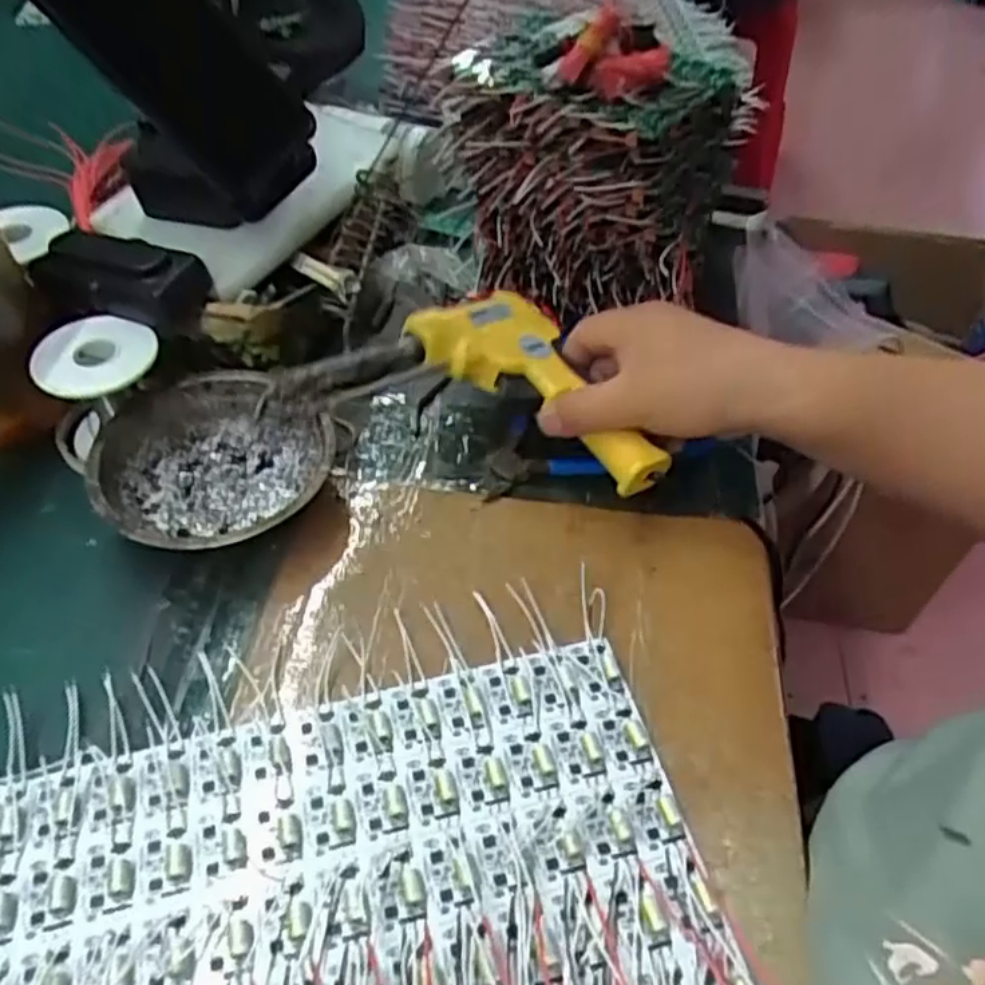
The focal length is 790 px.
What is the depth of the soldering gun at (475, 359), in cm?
43.0
